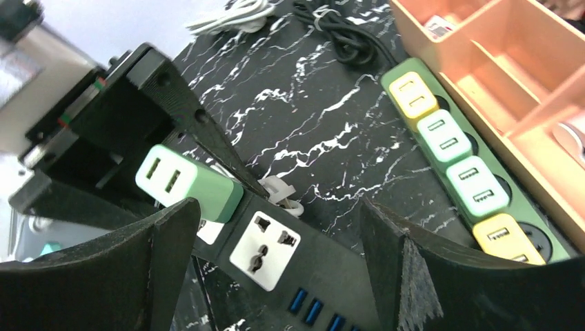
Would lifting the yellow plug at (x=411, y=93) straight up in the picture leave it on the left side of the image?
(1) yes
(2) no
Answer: (2) no
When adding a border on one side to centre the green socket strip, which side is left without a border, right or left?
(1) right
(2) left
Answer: (2) left
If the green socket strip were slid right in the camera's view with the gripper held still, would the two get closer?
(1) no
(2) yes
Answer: (1) no
